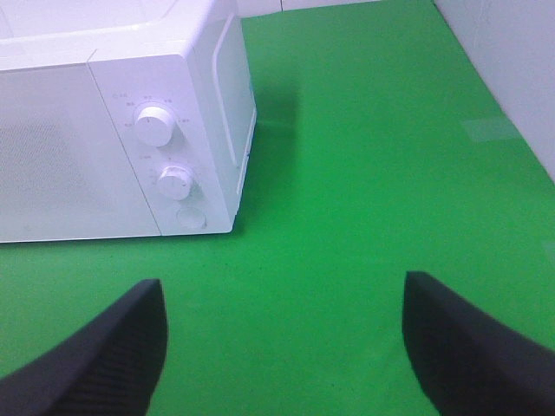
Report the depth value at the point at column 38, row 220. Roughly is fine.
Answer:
I'd say 54 centimeters.
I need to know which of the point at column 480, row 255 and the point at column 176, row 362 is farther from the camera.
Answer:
The point at column 480, row 255.
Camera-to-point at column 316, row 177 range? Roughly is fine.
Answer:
Roughly 63 centimeters.
